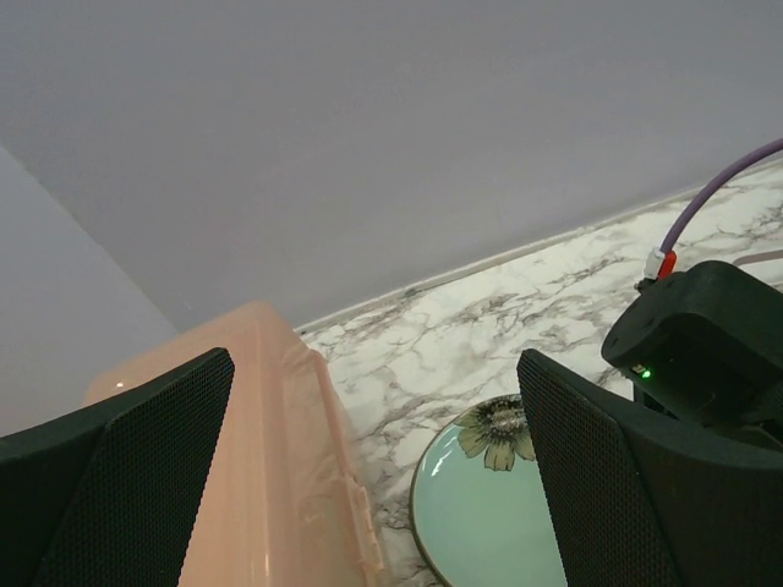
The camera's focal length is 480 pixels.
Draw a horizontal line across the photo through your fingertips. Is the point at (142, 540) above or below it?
The point at (142, 540) appears below the fingertips in the photo.

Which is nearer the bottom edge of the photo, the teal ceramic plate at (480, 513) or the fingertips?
The teal ceramic plate at (480, 513) is nearer the bottom of the photo than the fingertips.

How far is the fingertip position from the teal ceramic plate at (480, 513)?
Around 35.2 centimetres, I'd say.

